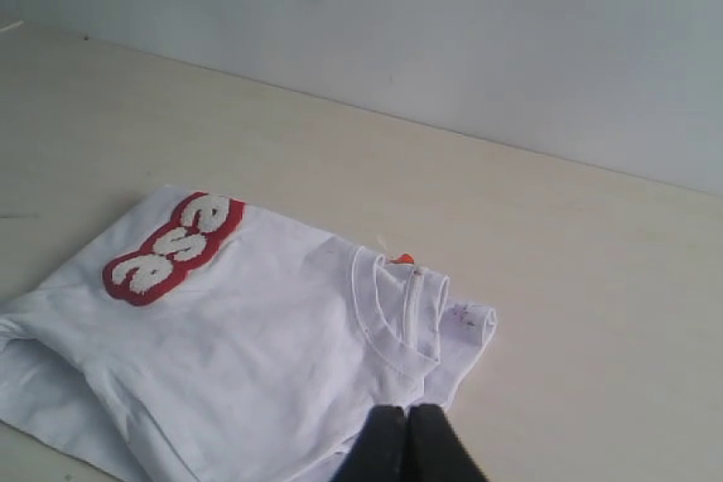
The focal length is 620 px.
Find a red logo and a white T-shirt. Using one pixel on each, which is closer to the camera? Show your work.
Red logo: pixel (186, 242), depth ~ 50.7 cm
White T-shirt: pixel (208, 353), depth ~ 42.9 cm
Comparison: 42.9 < 50.7
Closer to the camera: white T-shirt
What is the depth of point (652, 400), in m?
0.440
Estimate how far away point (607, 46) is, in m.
0.570
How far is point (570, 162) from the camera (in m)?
0.666
